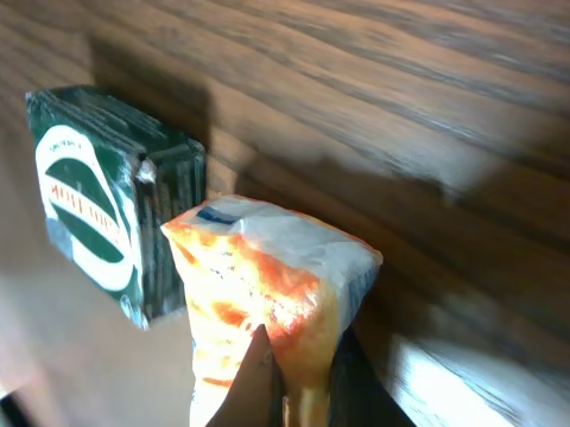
What is the true 3D distance from the spot at 441,273 to the spot at 23,135?
Answer:
0.215 metres or so.
Tell me how far into the scene the spot at 343,135 sits, measured from the camera.
Answer:
0.087 metres.
How far is the spot at 240,21 from me, looking through this camera?
Answer:
Somewhere near 0.095 metres.
What's the camera's distance to the spot at 368,169?
Answer:
About 0.086 metres.
What's nearer the camera in this picture, the spot at 482,271 or the spot at 23,135?
Answer:
The spot at 482,271, by the look of it.
How far does the spot at 439,303 lie from the point of view of this shot?
Answer:
That's 0.085 metres.
Guess how far the spot at 441,273 is from the lens.
Answer:
Approximately 0.082 metres.
